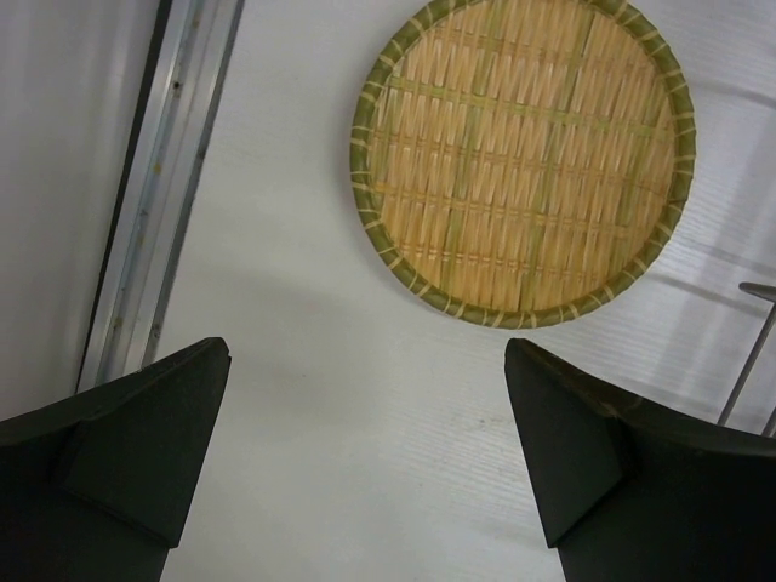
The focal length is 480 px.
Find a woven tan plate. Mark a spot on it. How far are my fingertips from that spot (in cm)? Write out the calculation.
Where the fingertips would meet: at (371, 349), depth ≈ 14.9 cm
Woven tan plate: at (524, 136), depth ≈ 25.2 cm
Ahead = object depth - fingertip depth = 25.2 - 14.9 = 10.3 cm
Right of the fingertips ≈ 7.7 cm
Down from the fingertips ≈ -10.2 cm
Straight-line distance = √(ahead² + right² + down²) = √(10.3² + 7.7² + (-10.2)²) = 16.4 cm
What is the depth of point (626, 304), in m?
0.28
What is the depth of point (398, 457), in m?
0.29
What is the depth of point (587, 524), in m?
0.09
